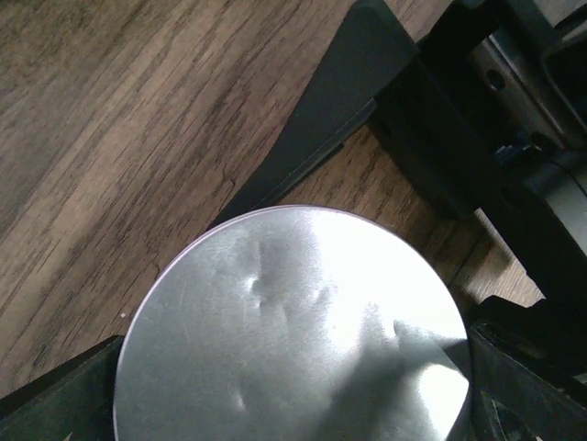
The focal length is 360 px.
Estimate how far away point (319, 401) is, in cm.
8.0
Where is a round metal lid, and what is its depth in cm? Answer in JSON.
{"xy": [298, 323], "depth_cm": 8.1}
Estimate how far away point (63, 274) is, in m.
0.136
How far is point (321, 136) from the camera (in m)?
0.095
